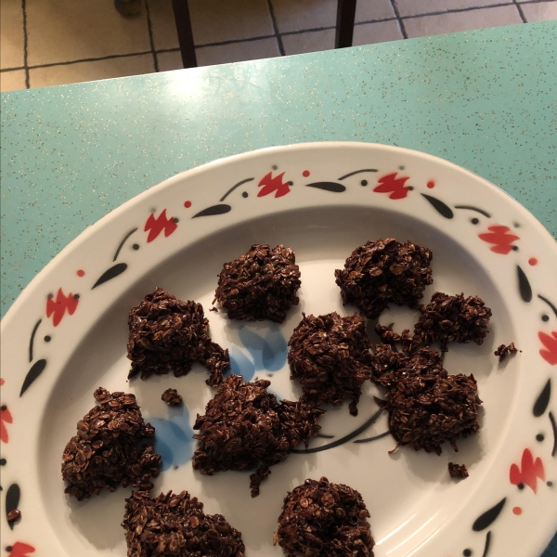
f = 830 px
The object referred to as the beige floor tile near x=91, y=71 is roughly 1.0ft long.
